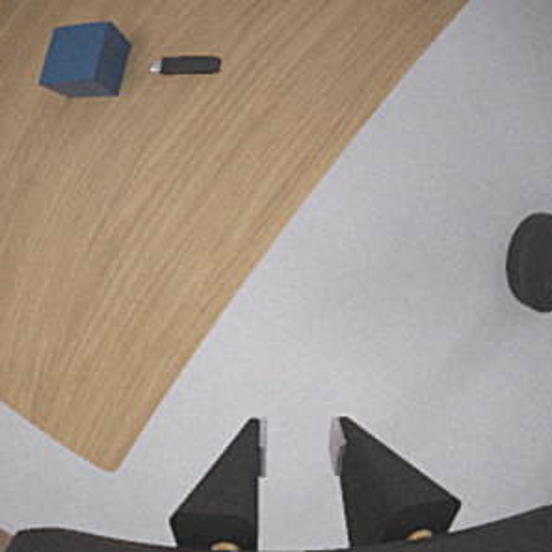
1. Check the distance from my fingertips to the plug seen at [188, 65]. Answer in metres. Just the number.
0.235
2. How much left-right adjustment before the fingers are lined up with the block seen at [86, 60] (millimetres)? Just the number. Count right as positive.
-122
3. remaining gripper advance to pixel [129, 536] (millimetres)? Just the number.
153
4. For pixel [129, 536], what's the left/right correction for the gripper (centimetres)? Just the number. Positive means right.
-18.5
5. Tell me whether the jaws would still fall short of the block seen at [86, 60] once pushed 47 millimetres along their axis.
Yes
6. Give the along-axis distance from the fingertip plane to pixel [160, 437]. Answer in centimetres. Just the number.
15.5
